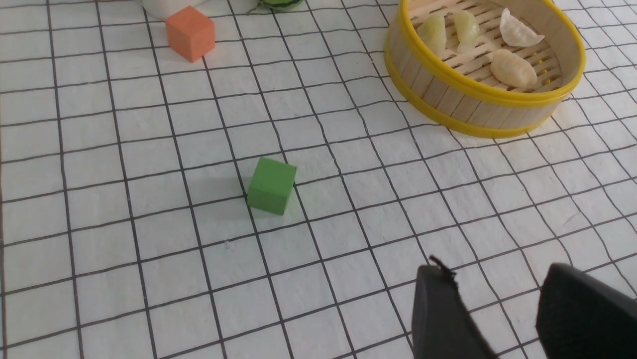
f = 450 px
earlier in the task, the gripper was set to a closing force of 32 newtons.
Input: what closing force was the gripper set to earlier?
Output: 32 newtons
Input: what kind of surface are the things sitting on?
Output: they're on a pale surface with a grid of dark lines across it.
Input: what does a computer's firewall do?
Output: filters network traffic to block unwanted connections
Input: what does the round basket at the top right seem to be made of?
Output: it looks like bamboo or a similar light wood.
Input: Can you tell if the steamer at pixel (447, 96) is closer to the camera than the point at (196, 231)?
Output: No.
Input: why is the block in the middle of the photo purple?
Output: it isn't purple, that block is green.
